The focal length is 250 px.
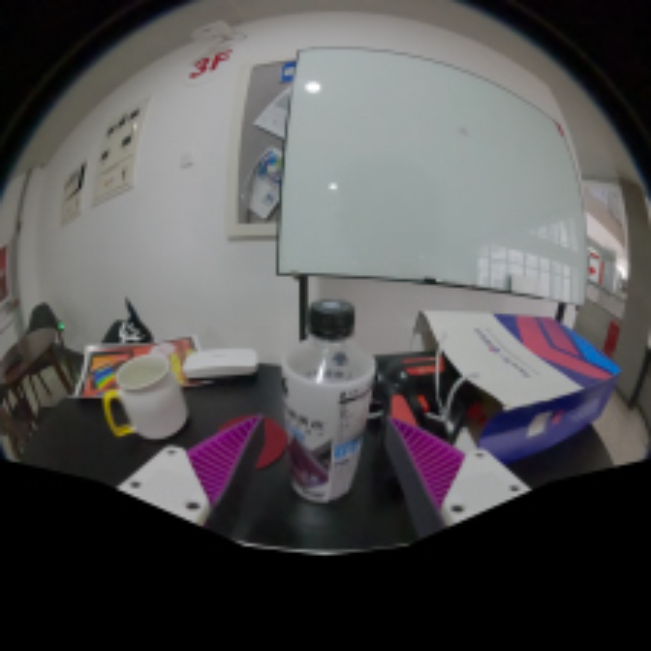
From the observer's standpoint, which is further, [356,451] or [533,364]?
[533,364]

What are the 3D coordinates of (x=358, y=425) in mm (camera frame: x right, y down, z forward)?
(24, 73, 172)

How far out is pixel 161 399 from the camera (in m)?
0.239

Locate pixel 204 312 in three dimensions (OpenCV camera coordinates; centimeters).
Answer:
(-63.9, -6.5, 123.9)

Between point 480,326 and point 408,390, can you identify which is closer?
point 408,390

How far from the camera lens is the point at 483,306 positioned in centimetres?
109.7

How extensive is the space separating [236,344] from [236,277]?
0.356 metres

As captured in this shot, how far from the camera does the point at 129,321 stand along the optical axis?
62.0cm

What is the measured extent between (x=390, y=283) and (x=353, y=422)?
40.10 inches

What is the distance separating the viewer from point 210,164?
3.162ft

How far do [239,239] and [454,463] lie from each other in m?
1.197

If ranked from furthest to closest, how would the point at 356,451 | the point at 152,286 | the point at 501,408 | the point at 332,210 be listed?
1. the point at 152,286
2. the point at 332,210
3. the point at 501,408
4. the point at 356,451

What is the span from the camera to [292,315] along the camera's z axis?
3.946 ft

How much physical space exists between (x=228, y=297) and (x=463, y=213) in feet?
3.548

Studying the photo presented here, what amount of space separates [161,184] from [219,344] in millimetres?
973

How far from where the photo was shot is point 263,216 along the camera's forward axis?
1035mm

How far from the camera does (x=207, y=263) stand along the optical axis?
114.5 cm

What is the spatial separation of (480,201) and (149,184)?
156.3cm

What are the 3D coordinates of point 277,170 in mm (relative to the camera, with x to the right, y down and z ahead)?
(-212, -677, 951)

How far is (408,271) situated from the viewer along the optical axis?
2.124 ft

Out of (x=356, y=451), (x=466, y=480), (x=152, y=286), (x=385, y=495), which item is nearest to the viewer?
(x=466, y=480)

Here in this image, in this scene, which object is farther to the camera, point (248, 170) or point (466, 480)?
point (248, 170)

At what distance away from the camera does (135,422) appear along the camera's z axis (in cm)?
22.7
